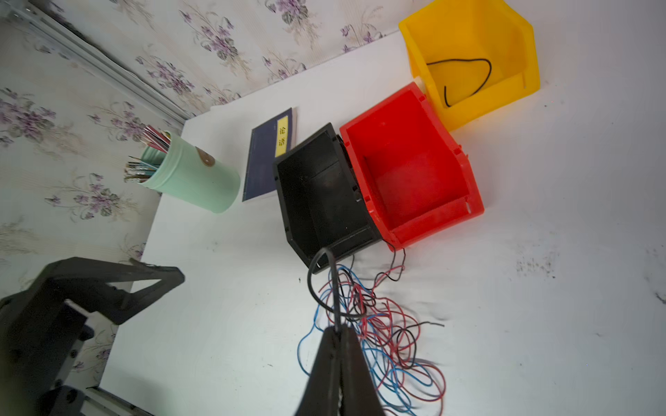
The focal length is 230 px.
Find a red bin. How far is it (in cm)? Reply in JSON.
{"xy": [410, 163], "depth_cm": 36.5}
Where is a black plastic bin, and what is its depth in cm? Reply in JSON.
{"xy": [322, 204], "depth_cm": 41.4}
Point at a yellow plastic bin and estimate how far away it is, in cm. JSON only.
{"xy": [468, 39], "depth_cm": 38.9}
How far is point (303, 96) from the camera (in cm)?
54.0
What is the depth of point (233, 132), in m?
0.62
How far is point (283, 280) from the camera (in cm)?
40.3
